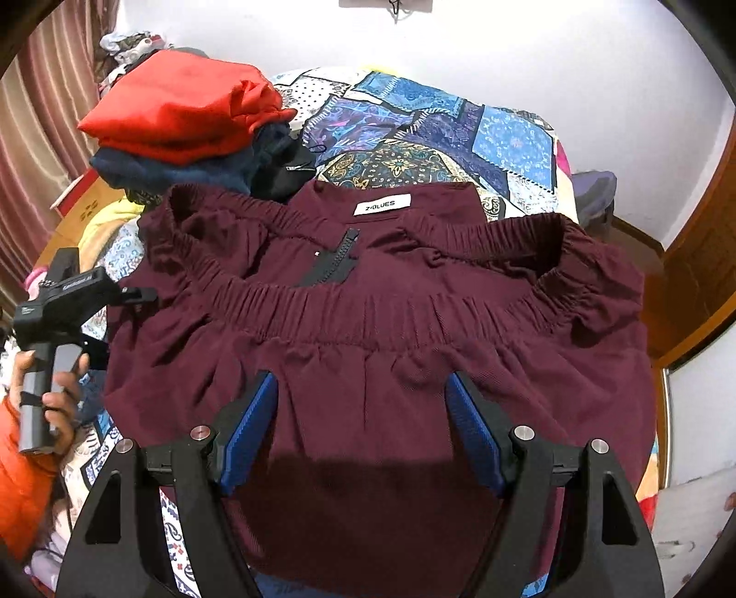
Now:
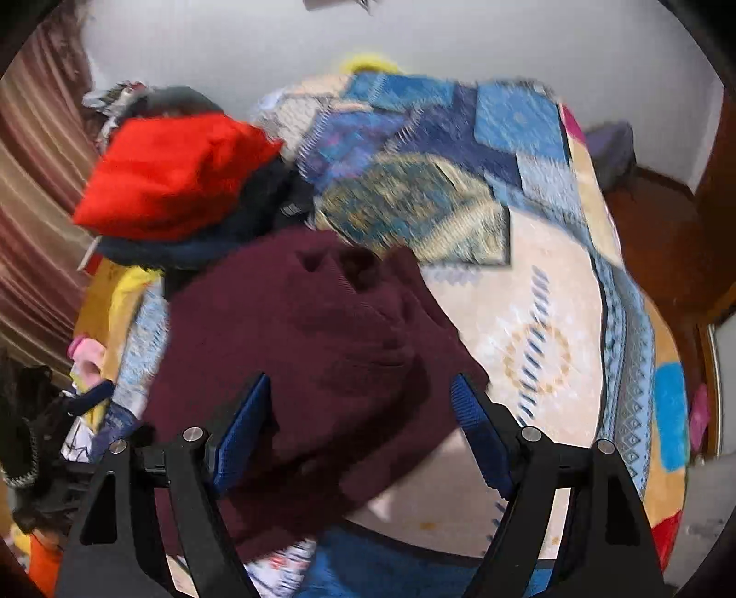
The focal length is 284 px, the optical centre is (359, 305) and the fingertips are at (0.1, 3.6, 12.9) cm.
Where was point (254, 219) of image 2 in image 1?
[255, 170]
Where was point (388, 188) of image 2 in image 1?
[395, 163]
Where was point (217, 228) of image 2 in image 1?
[224, 163]
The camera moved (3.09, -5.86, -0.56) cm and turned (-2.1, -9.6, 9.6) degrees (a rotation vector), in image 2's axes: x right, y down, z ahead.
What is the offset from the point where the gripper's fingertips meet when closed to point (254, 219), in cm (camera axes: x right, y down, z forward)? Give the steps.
Match in image 1: (255, 170)
Lens distortion: too large to triangulate
Estimated depth ~ 31.9 cm
Right of the camera ~ -12.8 cm
Down from the camera ~ -10.5 cm
Offset = (right, down, depth) - fingertips = (-12.8, -10.5, 31.9) - (0.1, 3.6, 12.9) = (-12.9, -14.1, 19.0) cm
Between the fingers? no
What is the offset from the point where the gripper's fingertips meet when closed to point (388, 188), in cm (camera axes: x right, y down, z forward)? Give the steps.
Match in image 1: (395, 163)
Lens distortion: too large to triangulate
Estimated depth ~ 29.3 cm
Right of the camera ~ 3.2 cm
Down from the camera ~ -12.8 cm
Offset = (right, down, depth) - fingertips = (3.2, -12.8, 29.3) - (0.1, 3.6, 12.9) = (3.1, -16.4, 16.4) cm
Between the fingers? no
